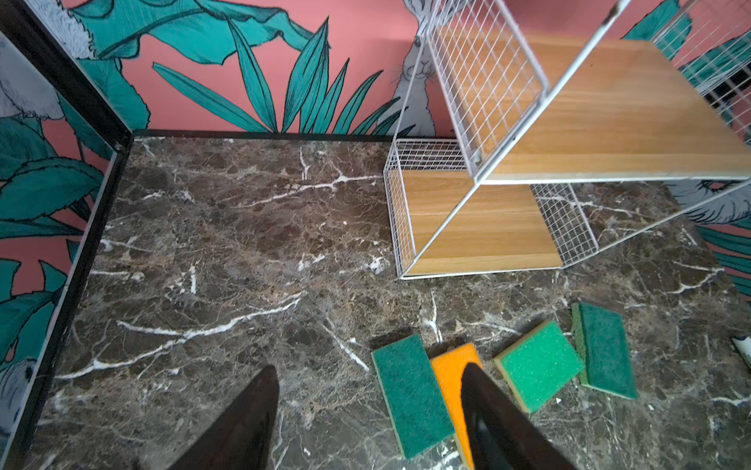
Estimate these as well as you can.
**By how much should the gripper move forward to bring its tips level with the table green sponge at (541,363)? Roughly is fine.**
About 19 cm.

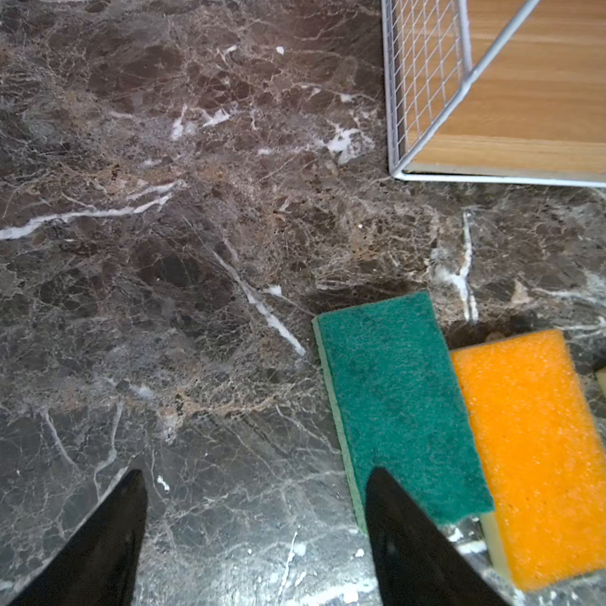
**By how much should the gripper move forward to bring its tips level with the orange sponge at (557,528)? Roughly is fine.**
About 5 cm.

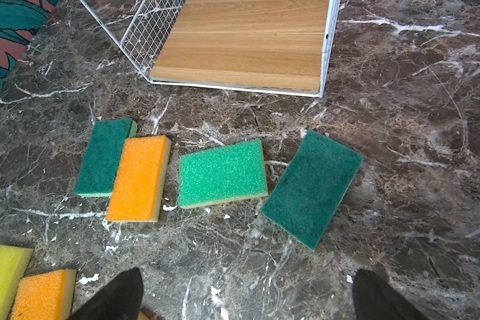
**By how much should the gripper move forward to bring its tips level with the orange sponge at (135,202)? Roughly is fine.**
About 19 cm.

